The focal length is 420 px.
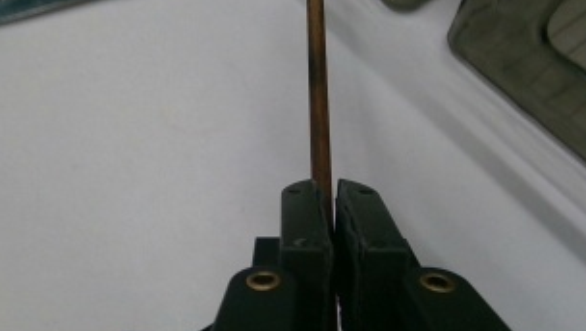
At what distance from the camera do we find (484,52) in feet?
0.55

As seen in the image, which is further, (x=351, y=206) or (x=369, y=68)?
(x=369, y=68)

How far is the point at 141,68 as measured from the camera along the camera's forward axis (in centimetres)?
19.1

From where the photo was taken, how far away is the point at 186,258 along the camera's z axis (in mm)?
148

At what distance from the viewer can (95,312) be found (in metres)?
0.14

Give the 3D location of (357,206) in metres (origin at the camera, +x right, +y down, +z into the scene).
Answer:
(0.013, 0.009, 0.086)

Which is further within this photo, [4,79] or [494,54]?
[4,79]

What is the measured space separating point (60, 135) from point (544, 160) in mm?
195

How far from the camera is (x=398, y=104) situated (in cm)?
17.5

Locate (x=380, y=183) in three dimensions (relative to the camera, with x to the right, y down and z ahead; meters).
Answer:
(0.033, 0.007, 0.159)

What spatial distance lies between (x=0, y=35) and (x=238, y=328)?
0.22m

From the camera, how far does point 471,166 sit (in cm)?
16.1

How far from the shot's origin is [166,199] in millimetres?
159

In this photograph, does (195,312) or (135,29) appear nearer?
(195,312)

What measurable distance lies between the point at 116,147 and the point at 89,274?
53 mm

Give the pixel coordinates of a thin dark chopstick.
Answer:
[319,76]

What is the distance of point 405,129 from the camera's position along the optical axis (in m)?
0.17

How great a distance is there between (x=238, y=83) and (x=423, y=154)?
8.3cm
